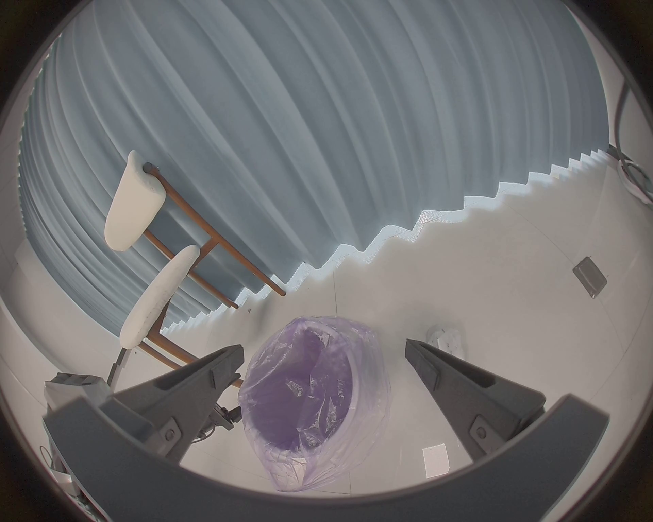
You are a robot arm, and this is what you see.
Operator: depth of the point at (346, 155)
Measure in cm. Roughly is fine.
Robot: I'd say 51 cm.
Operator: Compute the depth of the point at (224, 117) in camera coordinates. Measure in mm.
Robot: Its depth is about 375 mm.
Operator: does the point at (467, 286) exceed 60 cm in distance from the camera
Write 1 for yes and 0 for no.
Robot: 0
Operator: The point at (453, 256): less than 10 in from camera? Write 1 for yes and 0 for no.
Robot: 0
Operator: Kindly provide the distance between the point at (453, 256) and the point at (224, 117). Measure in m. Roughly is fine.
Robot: Roughly 0.83 m.
